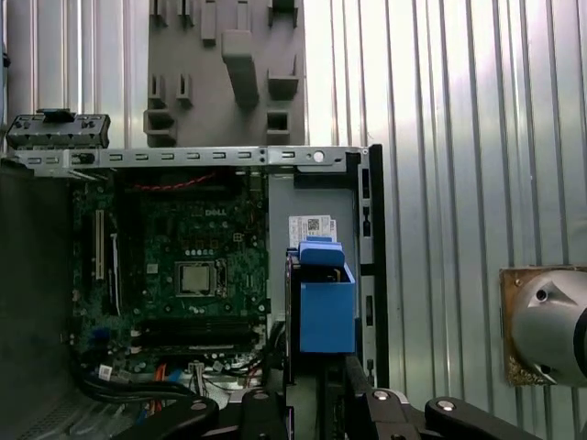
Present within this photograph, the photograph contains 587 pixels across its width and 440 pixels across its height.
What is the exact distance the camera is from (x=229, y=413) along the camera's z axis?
0.11 m

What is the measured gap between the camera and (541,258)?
0.50 m

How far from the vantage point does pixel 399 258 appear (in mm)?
492

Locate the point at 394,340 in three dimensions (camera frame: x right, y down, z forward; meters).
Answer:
(0.136, 0.157, 0.488)

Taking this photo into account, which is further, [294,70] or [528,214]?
[528,214]

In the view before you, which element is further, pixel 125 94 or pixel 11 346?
pixel 125 94

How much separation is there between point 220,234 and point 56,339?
8.88 inches

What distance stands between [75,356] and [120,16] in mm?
447

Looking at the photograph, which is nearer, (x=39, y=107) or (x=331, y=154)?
(x=331, y=154)

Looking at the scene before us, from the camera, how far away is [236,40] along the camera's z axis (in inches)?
13.56

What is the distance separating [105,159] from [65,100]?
0.809 ft

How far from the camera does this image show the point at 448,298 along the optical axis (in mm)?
493

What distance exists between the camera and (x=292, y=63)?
0.49 m

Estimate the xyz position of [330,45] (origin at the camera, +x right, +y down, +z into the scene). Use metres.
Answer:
(0.051, -0.248, 0.499)

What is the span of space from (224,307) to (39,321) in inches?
7.88

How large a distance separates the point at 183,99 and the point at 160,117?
0.04 m

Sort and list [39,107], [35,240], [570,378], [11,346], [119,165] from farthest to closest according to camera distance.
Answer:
[39,107]
[570,378]
[35,240]
[11,346]
[119,165]

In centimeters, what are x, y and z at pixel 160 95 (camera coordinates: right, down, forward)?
(-16.8, -16.3, 45.6)

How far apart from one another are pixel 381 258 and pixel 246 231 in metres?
0.20

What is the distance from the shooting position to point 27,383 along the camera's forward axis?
36.9 cm

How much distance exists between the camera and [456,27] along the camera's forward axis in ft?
1.67

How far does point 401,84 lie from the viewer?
1.645 ft

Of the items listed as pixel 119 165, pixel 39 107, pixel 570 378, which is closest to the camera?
pixel 119 165
